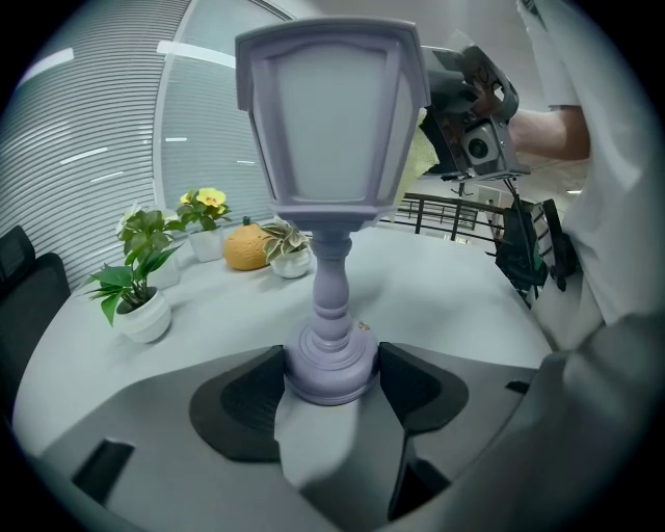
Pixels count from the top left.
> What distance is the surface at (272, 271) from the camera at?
Approximately 0.252m.
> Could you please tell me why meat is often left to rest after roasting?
Resting helps the meat hold on to its juices when it is sliced.
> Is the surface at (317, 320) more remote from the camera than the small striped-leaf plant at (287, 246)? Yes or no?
No.
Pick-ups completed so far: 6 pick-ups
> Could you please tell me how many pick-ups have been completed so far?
6 pick-ups
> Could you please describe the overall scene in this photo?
A pale lavender lantern-style lamp stands on a white table between the dark-tipped jaws of a gripper. Behind it are several potted plants and an orange pumpkin-shaped object, with window blinds and a dark chair to the left. On the right, a person in a light-coloured top is holding a device with a camera on it.
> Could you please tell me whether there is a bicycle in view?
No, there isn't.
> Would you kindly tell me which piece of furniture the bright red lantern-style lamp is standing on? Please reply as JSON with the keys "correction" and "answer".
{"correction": "The lantern-style lamp is pale lavender, not bright red.", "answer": "It is standing on a white table."}
